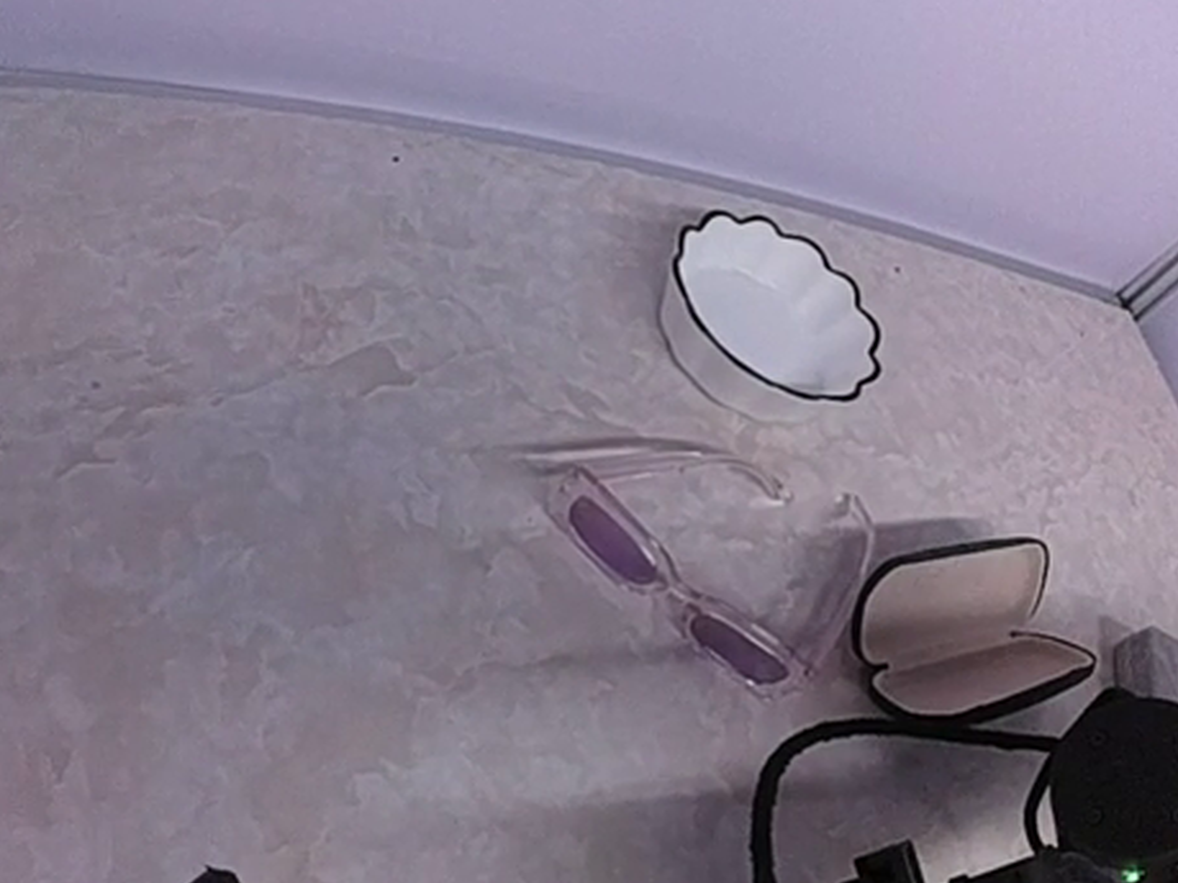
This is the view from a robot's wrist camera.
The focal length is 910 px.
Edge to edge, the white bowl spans 5.3 inches.
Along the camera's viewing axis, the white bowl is 22.0 inches out.
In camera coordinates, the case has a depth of 19.2 inches.
